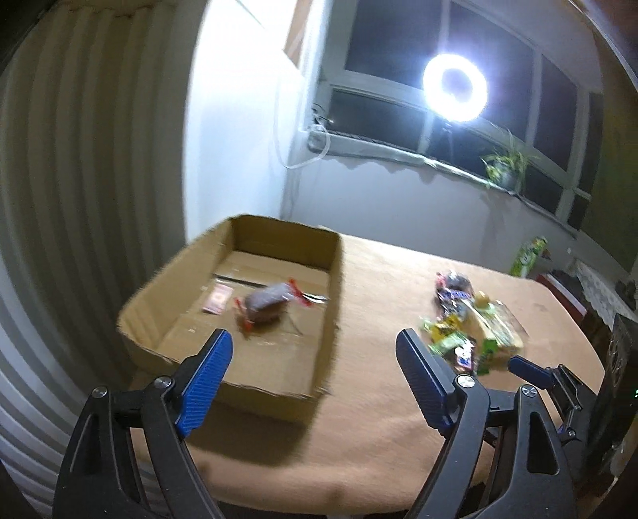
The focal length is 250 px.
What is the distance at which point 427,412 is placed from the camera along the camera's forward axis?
0.068m

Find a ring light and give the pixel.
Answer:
(455, 88)

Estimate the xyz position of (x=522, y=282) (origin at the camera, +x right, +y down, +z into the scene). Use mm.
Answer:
(540, 40, 470)

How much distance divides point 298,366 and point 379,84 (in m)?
1.612

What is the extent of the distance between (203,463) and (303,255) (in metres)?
0.295

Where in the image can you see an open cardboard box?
[333, 280]

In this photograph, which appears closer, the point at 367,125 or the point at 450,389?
the point at 450,389

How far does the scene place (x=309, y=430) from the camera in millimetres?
163

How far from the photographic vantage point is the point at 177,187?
0.710 ft

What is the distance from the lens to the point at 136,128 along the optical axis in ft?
0.606

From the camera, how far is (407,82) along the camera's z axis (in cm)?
114.7

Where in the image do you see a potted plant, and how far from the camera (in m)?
[506,167], 0.686 m

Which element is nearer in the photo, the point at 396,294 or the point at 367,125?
the point at 396,294

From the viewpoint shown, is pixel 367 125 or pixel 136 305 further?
pixel 367 125

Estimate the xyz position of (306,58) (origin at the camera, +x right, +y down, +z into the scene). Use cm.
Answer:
(-2.7, -69.6, 60.4)

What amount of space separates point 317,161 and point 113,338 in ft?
2.544

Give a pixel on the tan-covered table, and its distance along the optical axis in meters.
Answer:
[379,419], 0.178 meters

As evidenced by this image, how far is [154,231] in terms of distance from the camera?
24.8cm

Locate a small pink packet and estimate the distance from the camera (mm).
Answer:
[217,298], 270 mm

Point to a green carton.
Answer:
(532,255)

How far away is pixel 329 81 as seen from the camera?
119.1cm

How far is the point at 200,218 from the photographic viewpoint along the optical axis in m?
0.280

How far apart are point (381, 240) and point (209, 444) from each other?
0.875 meters
